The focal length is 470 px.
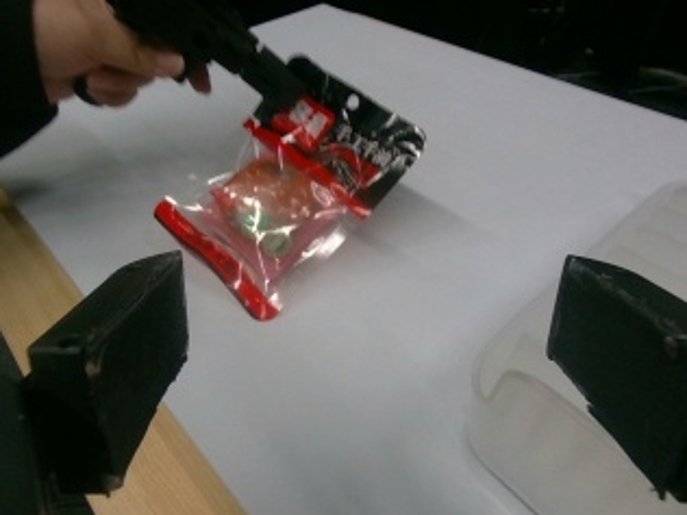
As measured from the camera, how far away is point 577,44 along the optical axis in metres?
1.878

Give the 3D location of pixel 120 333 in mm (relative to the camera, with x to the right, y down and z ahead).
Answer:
(-32, 11, 65)

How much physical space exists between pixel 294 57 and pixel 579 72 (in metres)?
1.970

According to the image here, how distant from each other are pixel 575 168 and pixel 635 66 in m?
1.497

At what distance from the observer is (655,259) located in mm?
236

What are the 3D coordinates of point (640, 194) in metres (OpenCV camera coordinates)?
(0.227, -0.048, 0.372)

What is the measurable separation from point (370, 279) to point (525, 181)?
6.54 inches

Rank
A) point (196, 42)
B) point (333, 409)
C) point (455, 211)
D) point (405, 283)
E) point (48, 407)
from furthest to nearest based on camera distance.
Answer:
point (455, 211) > point (405, 283) > point (196, 42) > point (333, 409) > point (48, 407)

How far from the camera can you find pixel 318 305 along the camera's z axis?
0.293 metres

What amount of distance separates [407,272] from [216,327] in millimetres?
127

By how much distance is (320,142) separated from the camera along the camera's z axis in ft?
1.045

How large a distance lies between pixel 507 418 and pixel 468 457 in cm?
6.1

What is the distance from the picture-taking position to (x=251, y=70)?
0.972ft

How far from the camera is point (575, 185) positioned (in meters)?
0.380

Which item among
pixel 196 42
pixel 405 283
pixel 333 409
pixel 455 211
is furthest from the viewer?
pixel 455 211

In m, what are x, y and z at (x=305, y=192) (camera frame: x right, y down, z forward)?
(-0.026, -0.044, 0.316)

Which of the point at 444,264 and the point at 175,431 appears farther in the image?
the point at 444,264

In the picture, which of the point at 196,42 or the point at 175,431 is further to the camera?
the point at 196,42

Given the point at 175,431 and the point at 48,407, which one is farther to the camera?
the point at 175,431

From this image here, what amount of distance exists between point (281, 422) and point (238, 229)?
0.442 feet

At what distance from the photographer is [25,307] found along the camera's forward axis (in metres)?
0.312

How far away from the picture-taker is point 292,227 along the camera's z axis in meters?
0.312

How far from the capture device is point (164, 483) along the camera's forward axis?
225 millimetres
